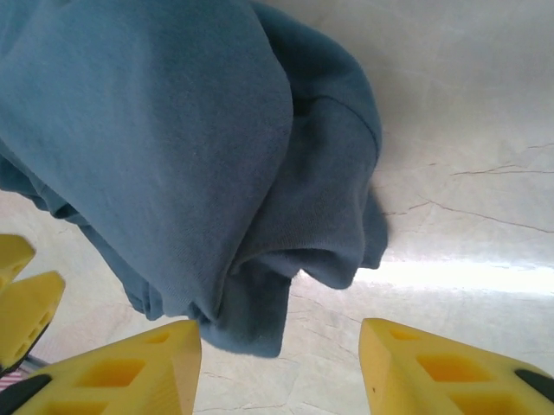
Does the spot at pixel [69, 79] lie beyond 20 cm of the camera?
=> no
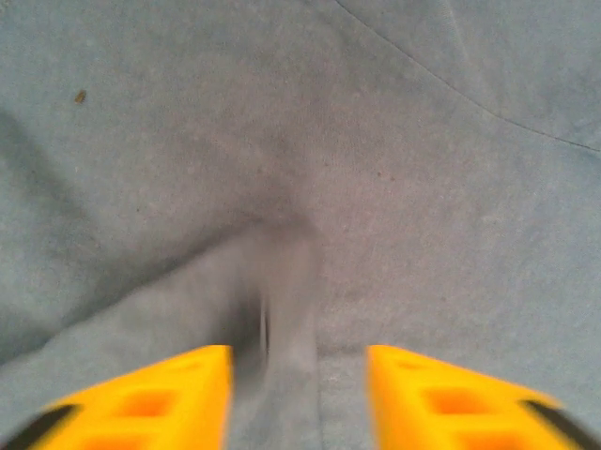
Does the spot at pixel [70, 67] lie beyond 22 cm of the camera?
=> no
